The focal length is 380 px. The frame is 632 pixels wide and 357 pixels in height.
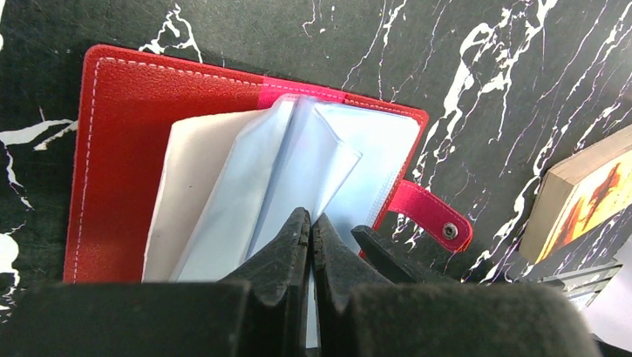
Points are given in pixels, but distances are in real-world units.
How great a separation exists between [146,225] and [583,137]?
0.34m

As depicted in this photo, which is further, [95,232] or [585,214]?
[585,214]

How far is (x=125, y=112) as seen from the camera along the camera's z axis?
127 millimetres

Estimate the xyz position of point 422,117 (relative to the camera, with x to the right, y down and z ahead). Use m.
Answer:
(0.057, -0.033, 0.202)

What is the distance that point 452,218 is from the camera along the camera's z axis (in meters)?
0.21

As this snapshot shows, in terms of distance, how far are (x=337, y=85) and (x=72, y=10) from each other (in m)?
0.10

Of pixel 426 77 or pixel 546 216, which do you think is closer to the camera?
pixel 426 77

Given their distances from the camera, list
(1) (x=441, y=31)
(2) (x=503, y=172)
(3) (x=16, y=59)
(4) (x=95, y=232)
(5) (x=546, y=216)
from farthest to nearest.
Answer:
(5) (x=546, y=216)
(2) (x=503, y=172)
(1) (x=441, y=31)
(4) (x=95, y=232)
(3) (x=16, y=59)

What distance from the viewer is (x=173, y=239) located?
15.7 cm

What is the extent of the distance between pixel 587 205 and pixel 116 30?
0.39 metres

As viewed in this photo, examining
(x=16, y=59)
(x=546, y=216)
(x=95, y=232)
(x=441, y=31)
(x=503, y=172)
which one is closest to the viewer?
(x=16, y=59)

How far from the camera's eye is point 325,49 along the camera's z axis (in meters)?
0.15

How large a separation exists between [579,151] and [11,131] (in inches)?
15.01

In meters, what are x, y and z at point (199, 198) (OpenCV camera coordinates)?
(-0.047, 0.008, 0.153)

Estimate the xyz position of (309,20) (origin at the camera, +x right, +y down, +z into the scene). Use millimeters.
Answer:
(-3, -61, 145)

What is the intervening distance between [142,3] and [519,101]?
0.22 m

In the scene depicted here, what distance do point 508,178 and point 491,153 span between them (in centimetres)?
4.5

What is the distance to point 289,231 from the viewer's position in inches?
4.70

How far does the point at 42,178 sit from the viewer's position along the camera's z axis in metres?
0.13

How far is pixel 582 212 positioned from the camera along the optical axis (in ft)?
1.14

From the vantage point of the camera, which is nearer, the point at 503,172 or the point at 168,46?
the point at 168,46

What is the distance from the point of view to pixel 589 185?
1.029 ft

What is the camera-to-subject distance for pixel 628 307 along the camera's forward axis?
0.59m
